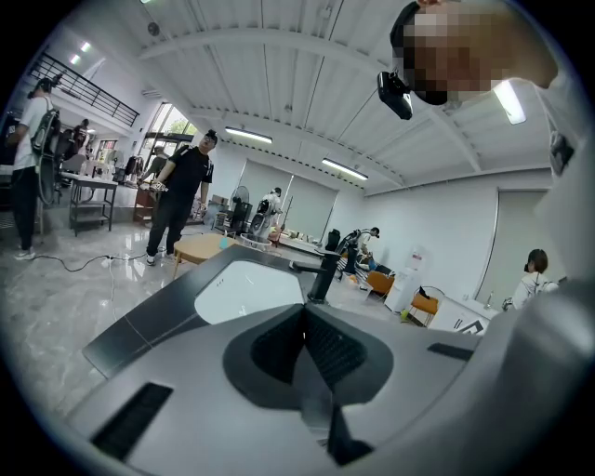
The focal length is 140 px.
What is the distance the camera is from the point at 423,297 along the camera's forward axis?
5.180ft

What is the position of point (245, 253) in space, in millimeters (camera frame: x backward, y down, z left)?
(-734, 94, 297)

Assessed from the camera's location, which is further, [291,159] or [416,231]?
[291,159]

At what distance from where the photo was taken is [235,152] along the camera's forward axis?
13.249 ft

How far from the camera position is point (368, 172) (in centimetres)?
335.7

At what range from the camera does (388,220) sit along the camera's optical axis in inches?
132.35

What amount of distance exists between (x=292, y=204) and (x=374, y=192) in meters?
2.645

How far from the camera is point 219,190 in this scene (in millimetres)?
4189

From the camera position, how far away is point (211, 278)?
39.4 cm

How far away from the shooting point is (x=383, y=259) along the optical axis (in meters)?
3.185

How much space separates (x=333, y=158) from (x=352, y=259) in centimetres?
259.8

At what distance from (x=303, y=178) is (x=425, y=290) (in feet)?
14.001

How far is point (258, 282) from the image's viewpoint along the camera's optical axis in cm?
54.1

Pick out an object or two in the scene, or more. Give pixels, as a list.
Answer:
- counter (164,316)

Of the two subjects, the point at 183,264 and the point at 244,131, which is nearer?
the point at 183,264

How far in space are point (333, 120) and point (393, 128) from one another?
39.95 inches

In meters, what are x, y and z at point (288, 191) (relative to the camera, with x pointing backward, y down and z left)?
(-4.384, -1.452, 0.375)

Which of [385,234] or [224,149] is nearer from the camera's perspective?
[385,234]
